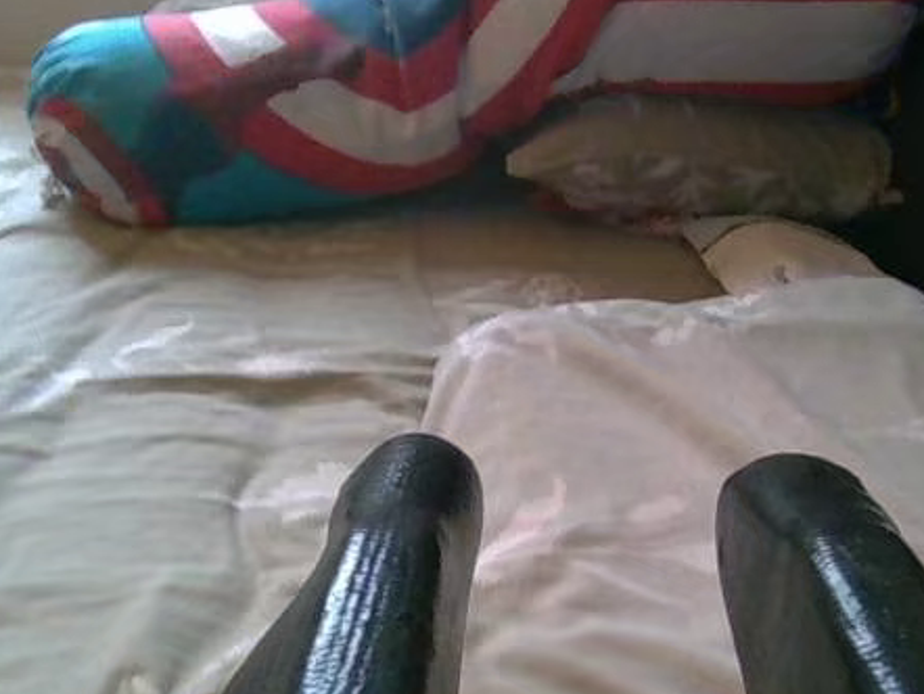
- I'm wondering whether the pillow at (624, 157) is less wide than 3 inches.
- nope
